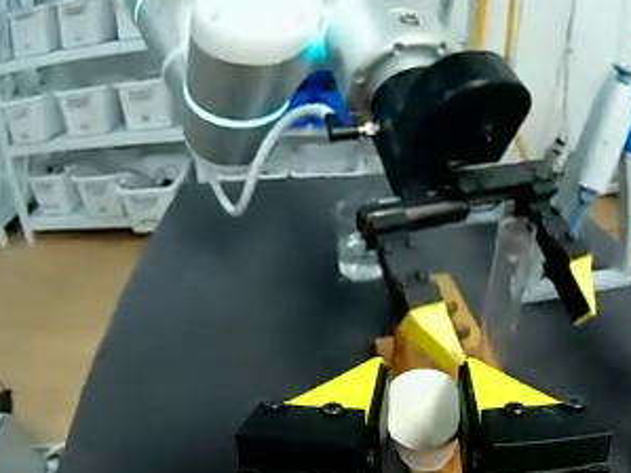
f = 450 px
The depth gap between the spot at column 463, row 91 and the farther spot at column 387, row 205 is 0.048 m.
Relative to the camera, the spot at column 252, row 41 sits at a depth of 0.301 m.
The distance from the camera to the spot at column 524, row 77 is 2.271 m.
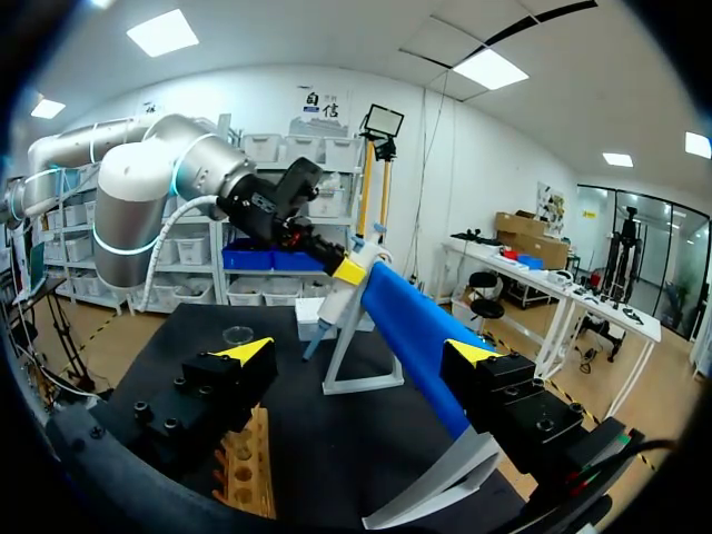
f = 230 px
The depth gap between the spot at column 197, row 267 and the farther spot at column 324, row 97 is 0.372 m.
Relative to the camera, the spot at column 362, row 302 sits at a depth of 0.351 m.
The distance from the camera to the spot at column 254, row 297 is 1.794 m.
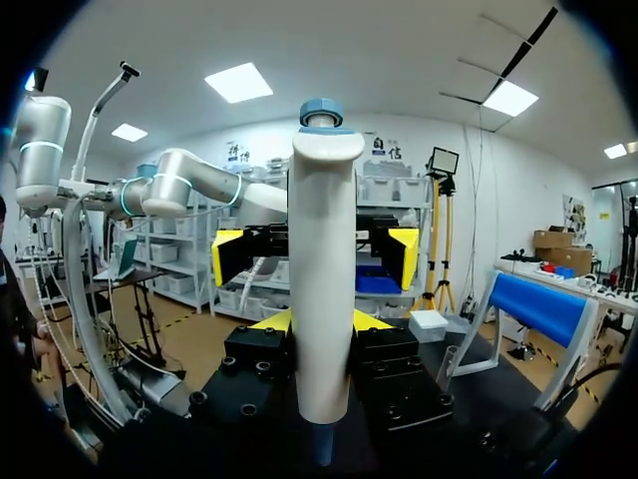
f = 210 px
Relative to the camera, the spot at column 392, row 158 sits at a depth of 2.346 m.
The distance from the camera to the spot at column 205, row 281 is 2.415 m.
